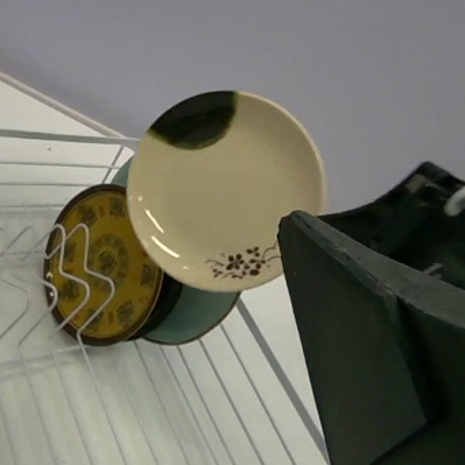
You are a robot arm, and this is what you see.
Q: If you read the photo like a line of English text, does the dish rack @ (48, 408) come before or after the middle?
A: before
Q: Is the part of the dish rack @ (48, 408) lost if only the right half of the frame is kept?
A: yes
